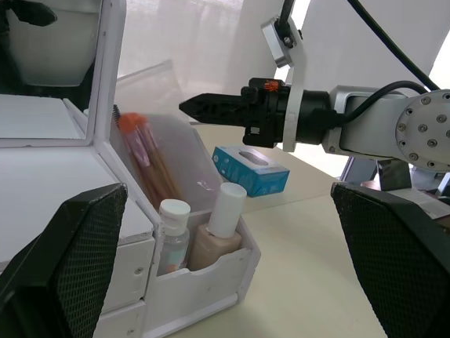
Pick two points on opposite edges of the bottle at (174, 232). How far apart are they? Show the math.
True size ≈ 5.7 cm
Opposite edges: (173, 271), (175, 199)
Size in the image = √((175 − 173)² + (271 − 199)²) = 72 px
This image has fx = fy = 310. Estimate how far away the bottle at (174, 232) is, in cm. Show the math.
Distance = focal length × true size ÷ size in the image = 310 × 5.7 ÷ 72 = 24.5 cm
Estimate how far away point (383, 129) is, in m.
0.243
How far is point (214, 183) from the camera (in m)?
0.308
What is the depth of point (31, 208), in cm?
18.5
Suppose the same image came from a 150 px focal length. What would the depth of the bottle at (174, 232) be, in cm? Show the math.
Distance = focal length × true size ÷ size in the image = 150 × 5.7 ÷ 72 = 11.9 cm
